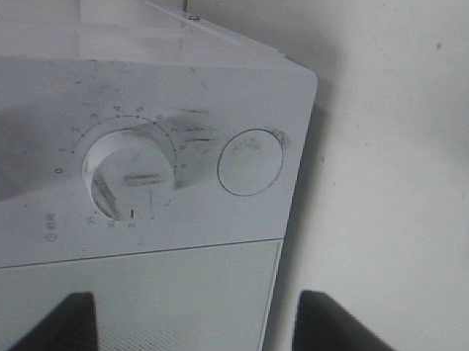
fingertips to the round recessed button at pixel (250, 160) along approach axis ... 13 cm
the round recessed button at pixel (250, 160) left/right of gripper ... Right
